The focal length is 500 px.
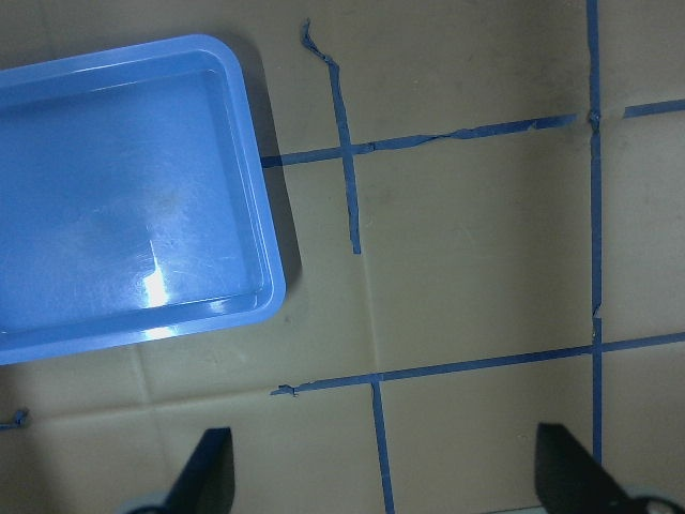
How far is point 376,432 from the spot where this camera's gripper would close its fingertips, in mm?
414

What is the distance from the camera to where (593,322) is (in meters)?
0.52

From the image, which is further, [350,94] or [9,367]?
[9,367]

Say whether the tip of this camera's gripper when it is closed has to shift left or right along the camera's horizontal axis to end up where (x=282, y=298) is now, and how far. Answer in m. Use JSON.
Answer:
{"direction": "left", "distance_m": 0.072}

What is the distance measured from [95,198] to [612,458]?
0.62 m

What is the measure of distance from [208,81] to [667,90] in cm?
42.9

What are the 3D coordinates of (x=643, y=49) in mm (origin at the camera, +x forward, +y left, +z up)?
(456, -275, 191)

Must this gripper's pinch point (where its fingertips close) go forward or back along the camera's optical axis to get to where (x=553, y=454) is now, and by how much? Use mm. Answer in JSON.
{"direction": "back", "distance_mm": 28}

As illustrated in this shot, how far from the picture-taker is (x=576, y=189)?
0.49 meters

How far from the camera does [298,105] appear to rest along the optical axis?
0.46 metres

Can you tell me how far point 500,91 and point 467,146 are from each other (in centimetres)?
5.7

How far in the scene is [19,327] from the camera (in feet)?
1.69

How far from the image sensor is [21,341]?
0.50m

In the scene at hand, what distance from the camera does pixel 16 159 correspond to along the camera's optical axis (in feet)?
1.55

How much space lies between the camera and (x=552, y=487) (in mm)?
133

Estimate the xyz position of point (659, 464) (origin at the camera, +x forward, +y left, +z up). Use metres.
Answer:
(0.565, -0.360, -0.237)

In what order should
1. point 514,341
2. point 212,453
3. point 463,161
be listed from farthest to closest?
point 514,341 → point 463,161 → point 212,453

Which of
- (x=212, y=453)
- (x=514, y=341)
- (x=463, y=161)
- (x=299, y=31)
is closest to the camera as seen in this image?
(x=212, y=453)

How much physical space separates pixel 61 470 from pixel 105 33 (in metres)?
0.47

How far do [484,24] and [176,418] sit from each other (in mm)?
505

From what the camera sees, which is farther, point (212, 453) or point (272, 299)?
point (272, 299)

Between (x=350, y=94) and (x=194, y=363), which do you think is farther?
(x=194, y=363)

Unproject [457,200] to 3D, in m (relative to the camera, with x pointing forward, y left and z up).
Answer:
(0.488, -0.110, 0.055)

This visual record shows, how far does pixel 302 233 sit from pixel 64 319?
0.863 feet

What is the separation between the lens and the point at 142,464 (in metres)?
0.56

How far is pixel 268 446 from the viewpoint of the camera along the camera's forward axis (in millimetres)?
554

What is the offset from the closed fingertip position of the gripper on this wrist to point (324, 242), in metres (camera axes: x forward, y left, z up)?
(0.336, 0.032, 0.072)
